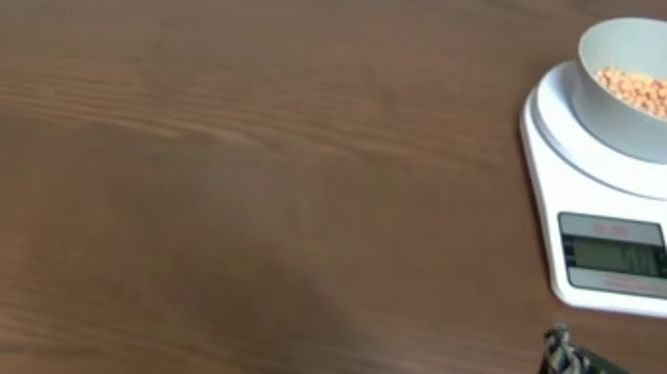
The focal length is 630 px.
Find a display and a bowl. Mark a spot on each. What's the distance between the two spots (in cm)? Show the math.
Display: at (603, 254), depth ≈ 40.0 cm
Bowl: at (652, 47), depth ≈ 47.1 cm
Offset across the image ≈ 16.5 cm
Depth offset = 47.1 - 40.0 = 7.1 cm
Straight-line distance = √(offset across the image² + depth offset²) = √(16.5² + 7.1²) = 18.0 cm
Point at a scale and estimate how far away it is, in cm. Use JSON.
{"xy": [660, 231], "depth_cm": 40.9}
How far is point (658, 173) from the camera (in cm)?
42.6
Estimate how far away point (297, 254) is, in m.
0.418
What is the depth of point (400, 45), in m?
0.576
